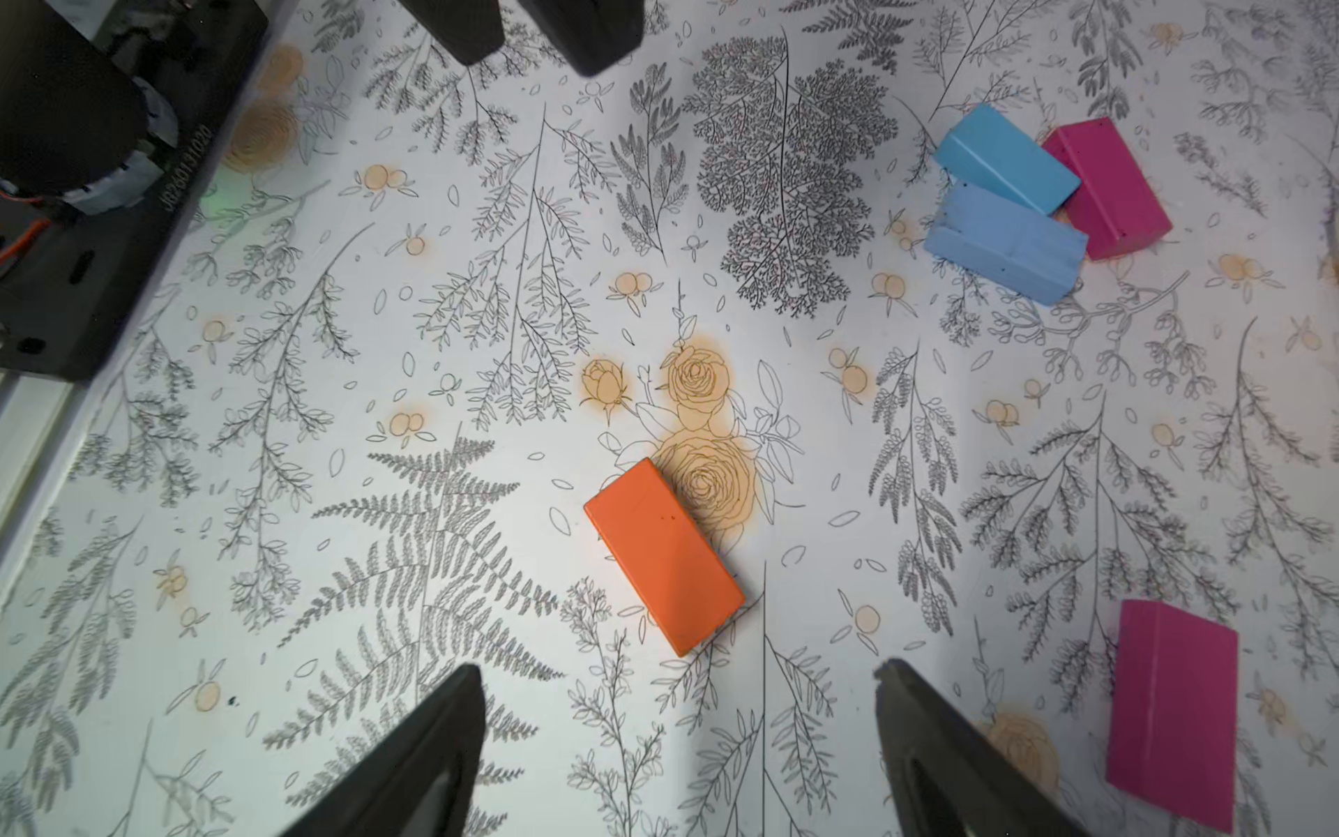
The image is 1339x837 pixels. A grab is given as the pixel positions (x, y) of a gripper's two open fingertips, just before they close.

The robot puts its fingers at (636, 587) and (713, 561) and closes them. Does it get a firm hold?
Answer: No

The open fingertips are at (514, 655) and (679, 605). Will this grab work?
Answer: No

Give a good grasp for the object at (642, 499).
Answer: [[606, 601], [717, 509]]

